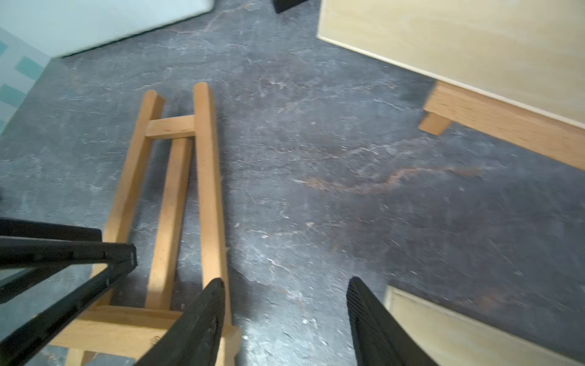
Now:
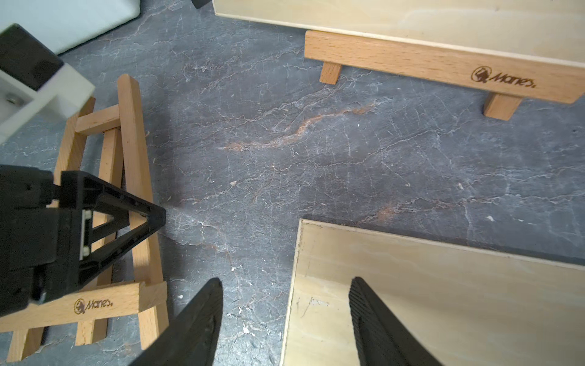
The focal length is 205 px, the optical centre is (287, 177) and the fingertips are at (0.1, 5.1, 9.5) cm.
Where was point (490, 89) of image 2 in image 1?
out of view
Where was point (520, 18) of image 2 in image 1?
out of view
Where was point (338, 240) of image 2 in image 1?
[435, 323]
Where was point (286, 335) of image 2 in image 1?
out of view
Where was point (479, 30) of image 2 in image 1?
out of view
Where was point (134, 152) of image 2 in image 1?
[210, 173]
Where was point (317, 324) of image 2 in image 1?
out of view
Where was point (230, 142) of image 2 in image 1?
[308, 177]
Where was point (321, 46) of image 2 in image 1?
[452, 104]
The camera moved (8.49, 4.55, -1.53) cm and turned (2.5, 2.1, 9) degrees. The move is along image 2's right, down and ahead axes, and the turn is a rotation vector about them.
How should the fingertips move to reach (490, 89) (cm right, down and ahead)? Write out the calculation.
Same point in image 1: out of view, so can't triangulate
Estimated depth ≈ 15.6 cm
Right of the camera ≈ 15.5 cm
Down from the camera ≈ -6.3 cm
Offset = (right, down, depth) - fingertips = (15.5, -6.3, 15.6) - (0.1, 5.1, 9.5) = (15.4, -11.4, 6.1) cm
Between the fingers? no
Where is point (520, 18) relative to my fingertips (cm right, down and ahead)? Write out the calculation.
Same point in image 1: out of view, so can't triangulate
Estimated depth ≈ 13.6 cm
Right of the camera ≈ 15.6 cm
Down from the camera ≈ -9.9 cm
Offset = (right, down, depth) - fingertips = (15.6, -9.9, 13.6) - (0.1, 5.1, 9.5) = (15.5, -15.0, 4.1) cm
Between the fingers? no
